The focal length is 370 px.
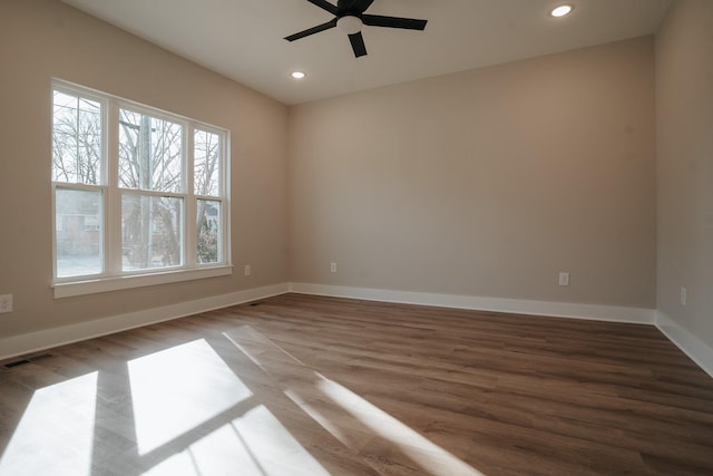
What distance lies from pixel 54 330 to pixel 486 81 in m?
4.59

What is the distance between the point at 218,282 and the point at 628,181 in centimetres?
433

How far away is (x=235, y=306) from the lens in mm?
4309

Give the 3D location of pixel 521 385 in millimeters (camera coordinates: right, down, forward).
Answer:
(931, 828, 2076)

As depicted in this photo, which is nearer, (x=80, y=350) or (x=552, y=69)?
(x=80, y=350)

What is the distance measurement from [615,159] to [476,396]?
288 centimetres

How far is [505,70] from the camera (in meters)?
3.95

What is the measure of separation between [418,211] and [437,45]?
1.76 metres

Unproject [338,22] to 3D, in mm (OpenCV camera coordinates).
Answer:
(-135, -1574, 2699)

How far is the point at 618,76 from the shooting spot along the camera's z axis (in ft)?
11.4

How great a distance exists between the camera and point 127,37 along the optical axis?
328cm

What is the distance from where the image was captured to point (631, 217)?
136 inches

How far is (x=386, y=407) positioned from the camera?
1.81 m

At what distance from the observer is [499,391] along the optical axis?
1984mm

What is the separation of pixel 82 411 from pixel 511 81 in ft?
14.5

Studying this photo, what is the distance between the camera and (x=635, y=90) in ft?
11.3

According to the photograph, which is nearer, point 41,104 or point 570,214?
point 41,104

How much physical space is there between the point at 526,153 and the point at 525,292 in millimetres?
1465

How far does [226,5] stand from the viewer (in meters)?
2.92

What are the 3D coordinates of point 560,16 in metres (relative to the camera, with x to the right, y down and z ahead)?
(1.70, -1.85, 3.07)

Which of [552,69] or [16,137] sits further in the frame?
[552,69]
